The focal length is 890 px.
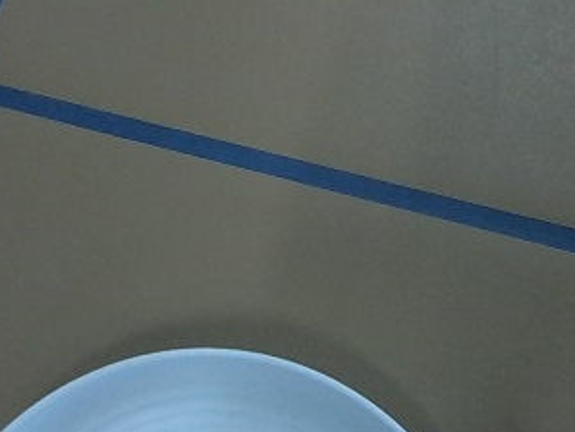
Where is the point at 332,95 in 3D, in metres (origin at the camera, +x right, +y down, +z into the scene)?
(0.020, -0.054, 0.398)

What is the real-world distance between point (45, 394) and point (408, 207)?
0.173 m

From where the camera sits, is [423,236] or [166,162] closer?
[423,236]

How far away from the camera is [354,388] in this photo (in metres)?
0.369

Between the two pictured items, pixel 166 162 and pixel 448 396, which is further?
pixel 166 162

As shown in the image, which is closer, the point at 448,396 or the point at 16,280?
the point at 448,396

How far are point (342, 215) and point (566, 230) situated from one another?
0.095 metres

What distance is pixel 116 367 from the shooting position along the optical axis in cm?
36.0

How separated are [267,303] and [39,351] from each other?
10.0 centimetres

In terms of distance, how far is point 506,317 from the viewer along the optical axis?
0.365m

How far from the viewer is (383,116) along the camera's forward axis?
0.392m

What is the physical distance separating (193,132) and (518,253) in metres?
0.153

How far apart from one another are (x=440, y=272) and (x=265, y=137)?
98 mm

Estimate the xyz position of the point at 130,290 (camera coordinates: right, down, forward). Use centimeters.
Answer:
(-6.7, 3.2, 39.2)

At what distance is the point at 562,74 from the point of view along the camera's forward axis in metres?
0.383

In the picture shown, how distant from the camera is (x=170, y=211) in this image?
0.397 metres

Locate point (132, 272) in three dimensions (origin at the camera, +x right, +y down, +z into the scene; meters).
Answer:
(-0.067, 0.025, 0.393)

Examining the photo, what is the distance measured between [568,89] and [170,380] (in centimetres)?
20.8

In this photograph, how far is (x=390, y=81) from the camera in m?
0.395

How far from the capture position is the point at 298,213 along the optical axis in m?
0.388

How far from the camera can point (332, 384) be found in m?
0.346
